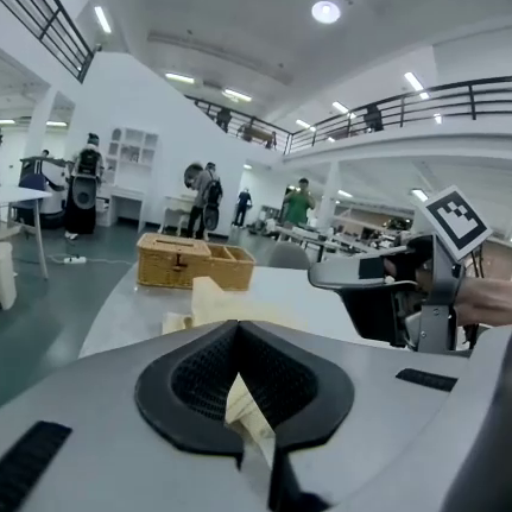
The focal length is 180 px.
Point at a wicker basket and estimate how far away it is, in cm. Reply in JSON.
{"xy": [170, 260], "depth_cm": 40.0}
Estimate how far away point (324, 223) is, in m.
3.68
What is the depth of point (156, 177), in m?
3.37
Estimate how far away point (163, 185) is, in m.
3.46
